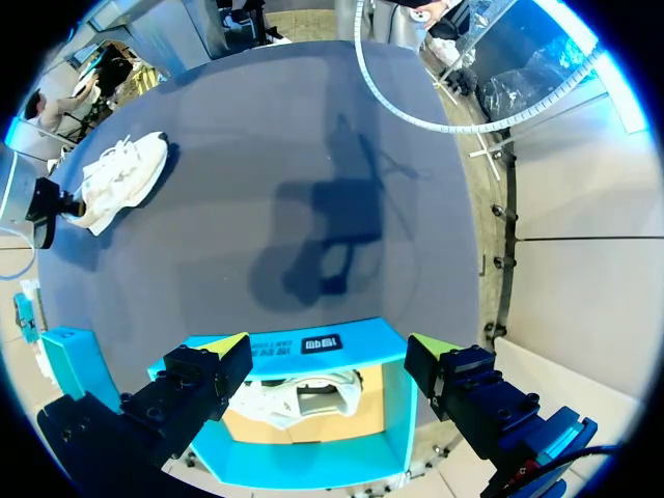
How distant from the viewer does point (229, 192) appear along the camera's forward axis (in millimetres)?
343

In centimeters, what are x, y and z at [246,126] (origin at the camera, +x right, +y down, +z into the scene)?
(-15.9, -24.1, 34.1)

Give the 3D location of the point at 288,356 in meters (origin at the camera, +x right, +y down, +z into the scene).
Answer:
(-0.054, 0.133, 0.260)

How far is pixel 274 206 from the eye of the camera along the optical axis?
0.350m

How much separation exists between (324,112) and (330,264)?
284 millimetres

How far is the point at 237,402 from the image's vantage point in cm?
26.1

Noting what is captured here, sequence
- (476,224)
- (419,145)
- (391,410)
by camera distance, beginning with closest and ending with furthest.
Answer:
(391,410) < (419,145) < (476,224)

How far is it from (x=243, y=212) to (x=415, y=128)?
37.0 centimetres

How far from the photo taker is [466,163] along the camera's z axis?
120.7 cm

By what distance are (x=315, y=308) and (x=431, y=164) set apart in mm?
346

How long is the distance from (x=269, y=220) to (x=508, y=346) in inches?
61.43

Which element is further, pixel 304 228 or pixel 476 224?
pixel 476 224

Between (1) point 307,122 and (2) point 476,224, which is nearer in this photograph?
(1) point 307,122

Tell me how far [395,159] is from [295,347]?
358 millimetres

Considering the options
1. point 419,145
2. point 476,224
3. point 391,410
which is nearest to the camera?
point 391,410

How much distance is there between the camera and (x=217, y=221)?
0.342m

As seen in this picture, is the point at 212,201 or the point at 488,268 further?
the point at 488,268

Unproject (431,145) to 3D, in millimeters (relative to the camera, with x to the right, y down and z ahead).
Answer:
(203, -219, 373)

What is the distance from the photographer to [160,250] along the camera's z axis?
0.331 meters

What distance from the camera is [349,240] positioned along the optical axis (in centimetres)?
36.1

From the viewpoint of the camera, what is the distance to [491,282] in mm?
1241

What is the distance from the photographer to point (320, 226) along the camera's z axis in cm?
35.6

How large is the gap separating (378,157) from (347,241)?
165mm
